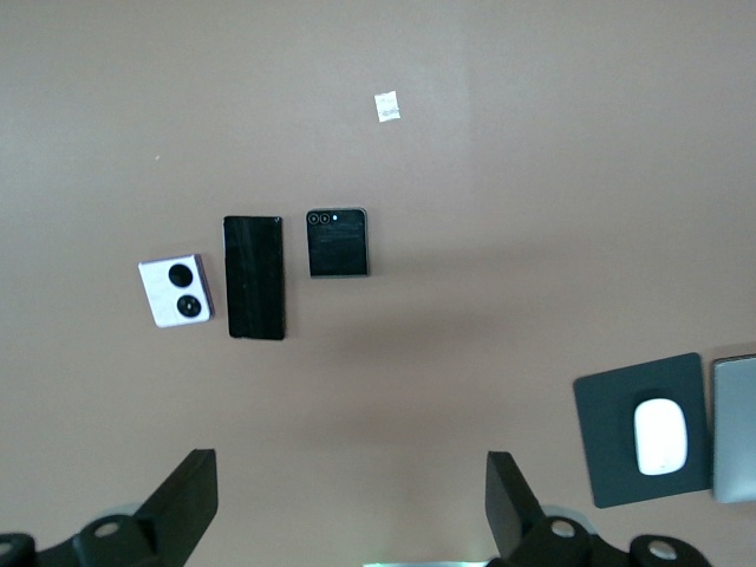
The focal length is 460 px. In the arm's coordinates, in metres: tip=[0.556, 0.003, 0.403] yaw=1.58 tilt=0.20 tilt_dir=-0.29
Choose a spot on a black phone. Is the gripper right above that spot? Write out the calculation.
Black phone: at (337, 230)
Spot straight below the gripper: (393, 245)
Gap right in the image ≈ -0.067 m
Gap up in the image ≈ 0.020 m
Image right, in the arm's axes = (cos(yaw), sin(yaw)) = (cos(1.58), sin(1.58)) = (-0.009, 1.000)
Image up, in the arm's axes = (-sin(yaw), cos(yaw)) = (-1.000, -0.009)
Move = gap right · image right + gap up · image up = -0.067 · (-0.009, 1.000) + 0.020 · (-1.000, -0.009) = (-0.019, -0.067) m
Target = tip + move = (0.556, 0.003) + (-0.019, -0.067) = (0.537, -0.064) m
Length of the move = √((-0.019)² + (-0.067)²) = 0.070 m
Lined up (within 0.02 m)? 0.070 ≥ 0.02, so no
